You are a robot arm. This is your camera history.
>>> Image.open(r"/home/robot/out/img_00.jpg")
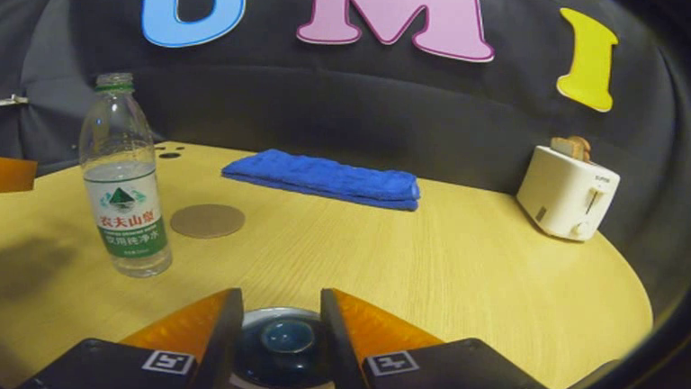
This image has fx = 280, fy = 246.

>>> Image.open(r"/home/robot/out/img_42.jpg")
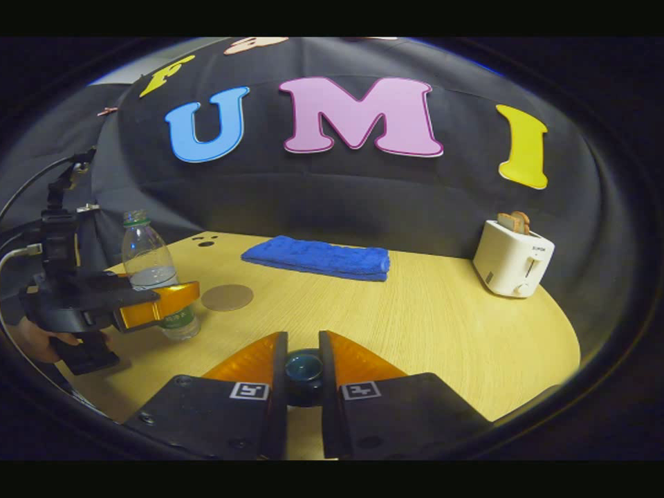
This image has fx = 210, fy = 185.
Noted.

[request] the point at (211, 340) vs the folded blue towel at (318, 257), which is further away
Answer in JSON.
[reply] {"value": "folded blue towel at (318, 257)"}
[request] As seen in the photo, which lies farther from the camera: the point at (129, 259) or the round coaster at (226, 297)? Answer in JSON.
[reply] {"value": "round coaster at (226, 297)"}
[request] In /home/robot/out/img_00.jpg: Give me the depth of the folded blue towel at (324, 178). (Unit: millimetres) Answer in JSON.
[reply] {"value_mm": 491}
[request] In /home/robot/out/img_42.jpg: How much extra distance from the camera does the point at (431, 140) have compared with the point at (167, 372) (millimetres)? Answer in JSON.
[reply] {"value_mm": 234}
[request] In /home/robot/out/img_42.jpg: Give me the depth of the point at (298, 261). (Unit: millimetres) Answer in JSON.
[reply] {"value_mm": 478}
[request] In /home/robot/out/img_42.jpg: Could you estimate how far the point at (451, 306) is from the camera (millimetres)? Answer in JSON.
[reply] {"value_mm": 347}
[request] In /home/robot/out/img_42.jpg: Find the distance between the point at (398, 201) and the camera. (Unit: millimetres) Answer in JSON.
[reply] {"value_mm": 511}
